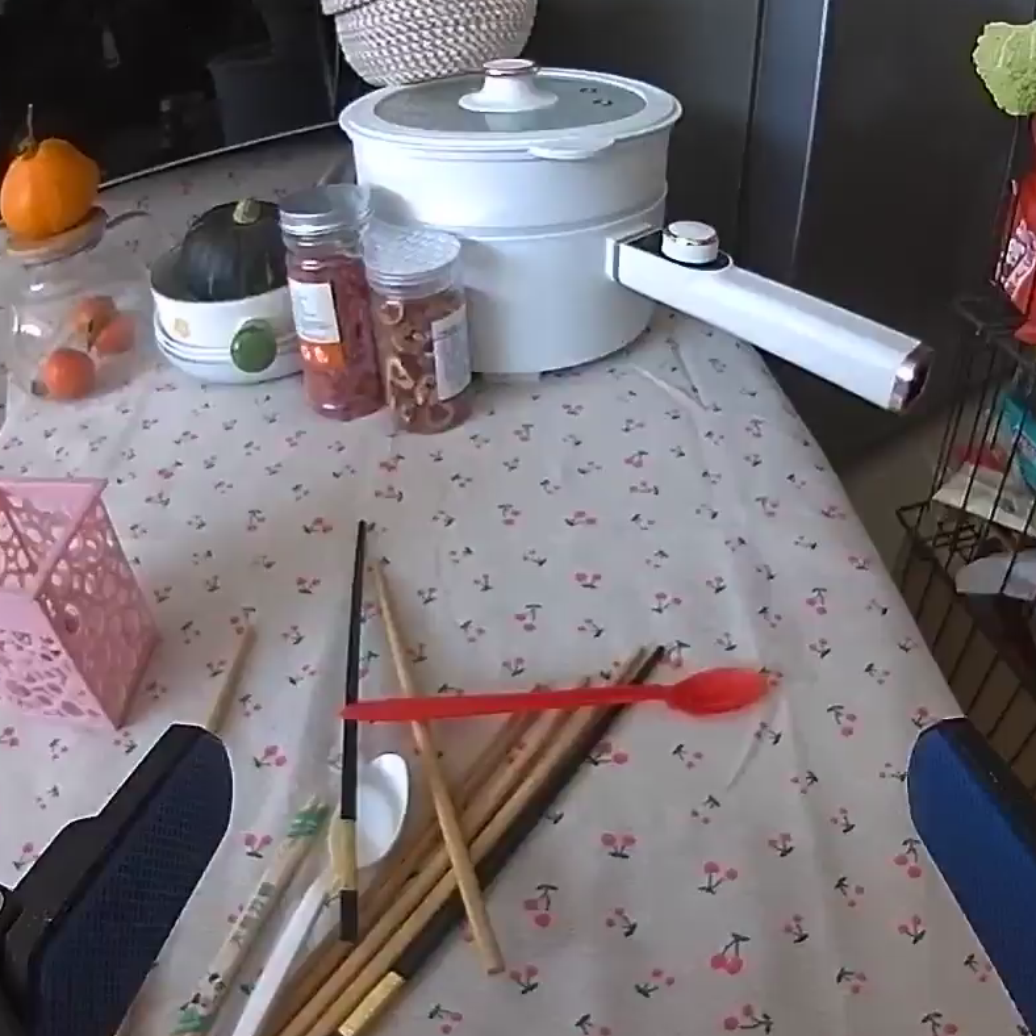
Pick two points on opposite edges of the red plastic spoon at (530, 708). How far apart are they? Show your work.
Actual span ≈ 17.1 cm
Edge pixels: (390, 721), (767, 687)
Apparent span = √((767 − 390)² + (721 − 687)²) = 379 px
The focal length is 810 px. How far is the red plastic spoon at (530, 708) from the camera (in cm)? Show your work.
Depth = focal length × actual span / apparent span = 810 × 17.1 / 379 = 36.5 cm
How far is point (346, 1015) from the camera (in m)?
0.24
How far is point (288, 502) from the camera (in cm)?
46.1
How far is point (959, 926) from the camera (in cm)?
26.2
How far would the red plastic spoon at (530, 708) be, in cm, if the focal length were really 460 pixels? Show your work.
Depth = focal length × actual span / apparent span = 460 × 17.1 / 379 = 20.8 cm
